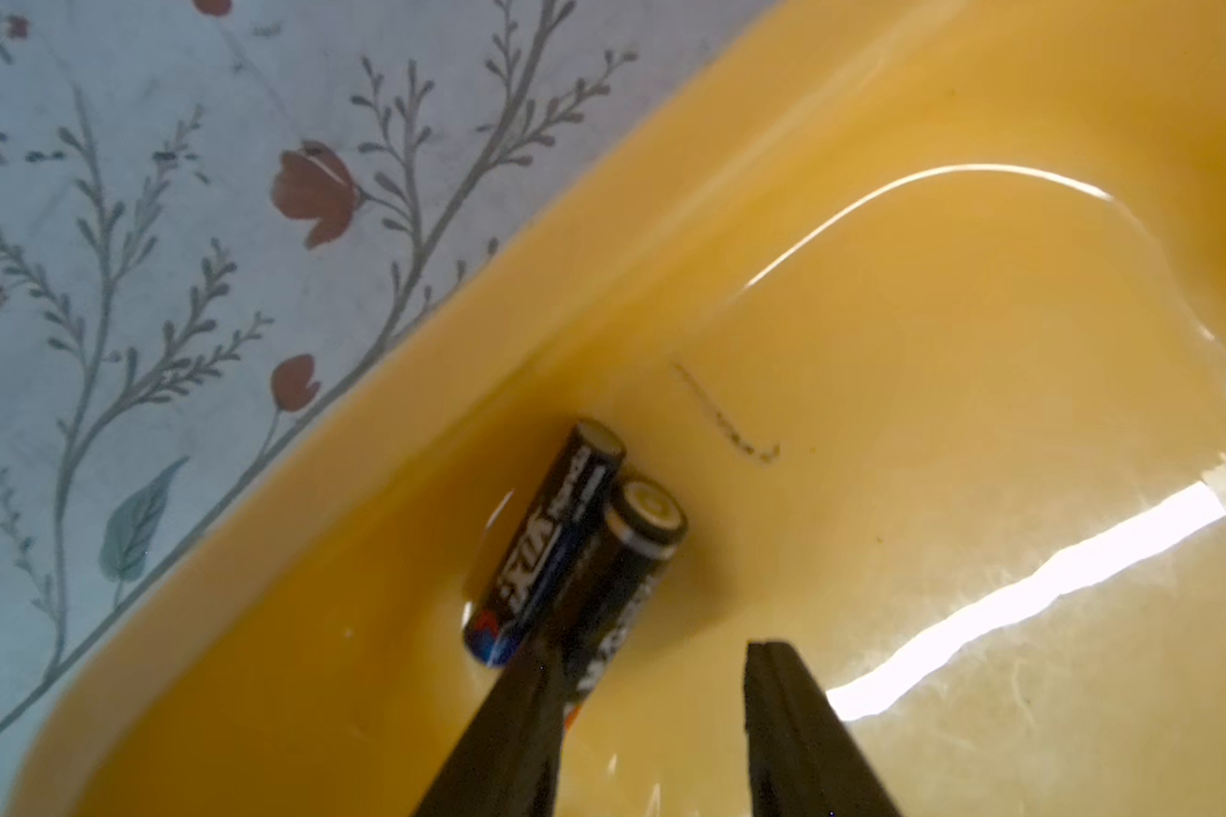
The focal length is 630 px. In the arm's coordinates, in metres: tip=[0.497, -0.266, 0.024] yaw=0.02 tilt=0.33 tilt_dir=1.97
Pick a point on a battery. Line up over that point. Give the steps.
Battery: pixel (560, 523)
Spot straight below the gripper: (685, 603)
Gap right in the picture ≈ -0.021 m
Gap up in the picture ≈ 0.017 m
Picture right, in the arm's axes = (cos(yaw), sin(yaw)) = (cos(0.02), sin(0.02)) = (1.000, 0.020)
Picture up, in the arm's axes = (-sin(yaw), cos(yaw)) = (-0.020, 1.000)
Move = gap right × picture right + gap up × picture up = -0.021 × (1.000, 0.020) + 0.017 × (-0.020, 1.000) = (-0.021, 0.017) m
New position = tip + move = (0.497, -0.266) + (-0.021, 0.017) = (0.476, -0.249) m
Distance to move = √((-0.021)² + 0.017²) = 0.027 m
Already lined up (within 0.02 m)? 0.027 ≥ 0.02, so no
